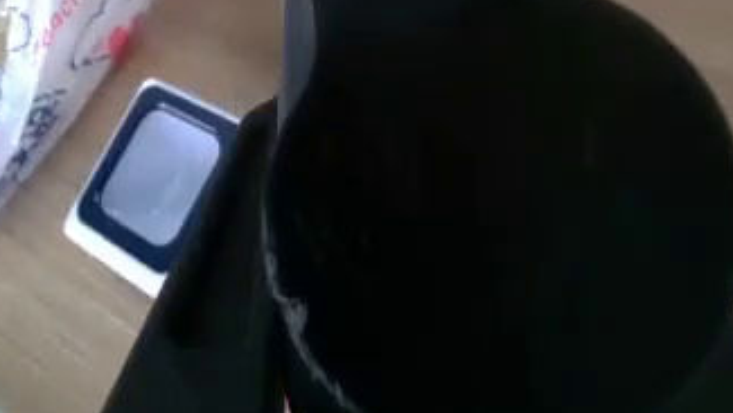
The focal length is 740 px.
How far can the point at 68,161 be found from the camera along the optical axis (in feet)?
1.74

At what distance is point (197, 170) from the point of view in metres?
0.41

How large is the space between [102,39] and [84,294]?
0.569 feet

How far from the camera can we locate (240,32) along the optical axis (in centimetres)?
53.0

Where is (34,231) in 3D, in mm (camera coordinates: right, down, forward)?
(-232, 17, 510)

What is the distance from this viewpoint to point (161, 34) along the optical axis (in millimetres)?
556

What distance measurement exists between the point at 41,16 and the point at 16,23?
2.6 cm

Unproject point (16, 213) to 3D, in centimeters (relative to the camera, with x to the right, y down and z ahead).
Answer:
(-25.2, 0.5, 52.4)

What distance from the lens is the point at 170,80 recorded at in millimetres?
530

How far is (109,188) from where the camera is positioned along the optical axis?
425mm

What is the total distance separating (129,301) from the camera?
0.46m

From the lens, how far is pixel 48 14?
1.527 feet

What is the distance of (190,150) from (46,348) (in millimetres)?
167

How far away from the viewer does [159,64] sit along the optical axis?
543 mm

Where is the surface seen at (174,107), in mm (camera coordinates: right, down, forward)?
(-113, -59, 428)
